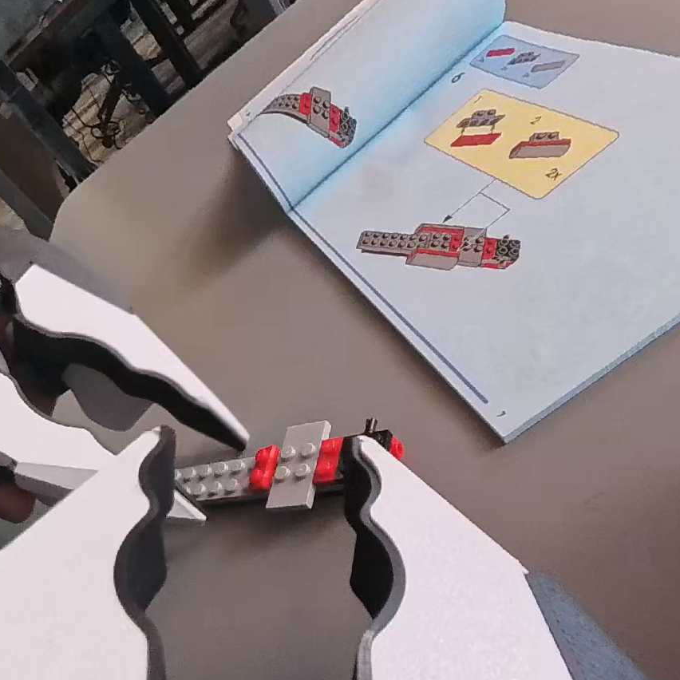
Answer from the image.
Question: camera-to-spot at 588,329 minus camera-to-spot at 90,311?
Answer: -39 millimeters

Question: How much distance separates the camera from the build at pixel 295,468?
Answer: 209 millimeters

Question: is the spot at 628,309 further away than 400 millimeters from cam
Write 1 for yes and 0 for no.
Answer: 0

